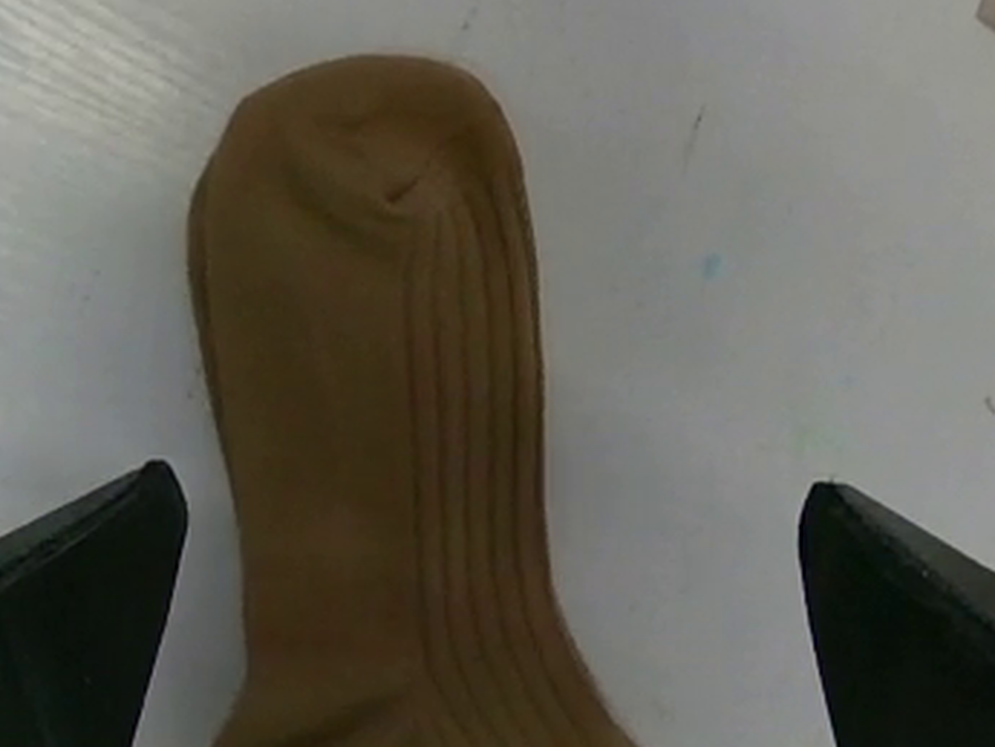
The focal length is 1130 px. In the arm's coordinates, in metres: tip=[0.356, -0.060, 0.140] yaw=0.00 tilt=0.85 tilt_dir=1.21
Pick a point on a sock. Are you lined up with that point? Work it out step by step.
Sock: pixel (390, 537)
Where the gripper would land if lowered straight down: (320, 401)
Gap right in the picture ≈ 0.016 m
Gap up in the picture ≈ -0.033 m
Picture right, in the arm's axes = (cos(yaw), sin(yaw)) = (cos(0.00), sin(0.00)) = (1.000, 0.000)
Picture up, in the arm's axes = (-sin(yaw), cos(yaw)) = (0.000, 1.000)
Move = gap right * picture right + gap up * picture up = 0.016 * (1.000, 0.000) + (-0.033) * (0.000, 1.000) = (0.016, -0.033) m
Goal = tip + move = (0.356, -0.060) + (0.016, -0.033) = (0.372, -0.093) m
Length of the move = sqrt(0.016^2 + (-0.033)^2) = 0.037 m
Lined up (within 0.02 m)? 0.037 >= 0.02, so no
